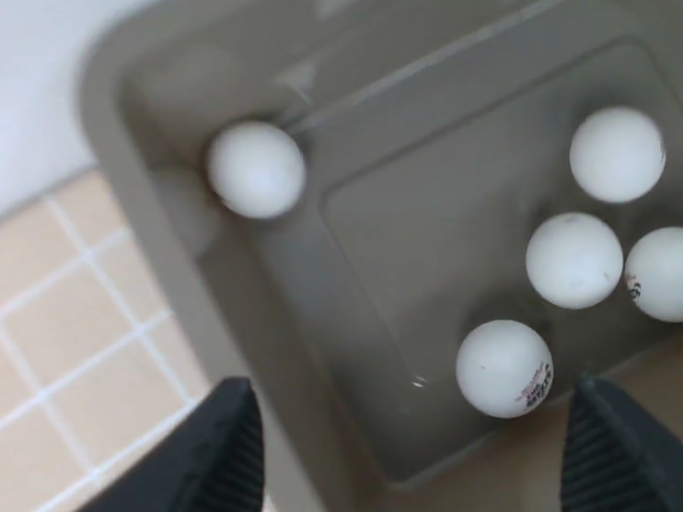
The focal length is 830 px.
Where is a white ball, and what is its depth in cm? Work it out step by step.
Position in the image: (573, 250)
Opposite edges: (526, 261), (622, 261)
Span in pixels = 622 - 526 = 96 px
Real span ≈ 3.9 cm
Distance = focal length × real span / span in pixels = 830 × 3.9 / 96 = 33.7 cm
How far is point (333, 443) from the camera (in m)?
0.322
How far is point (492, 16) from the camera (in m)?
0.390
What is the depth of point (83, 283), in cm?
36.3
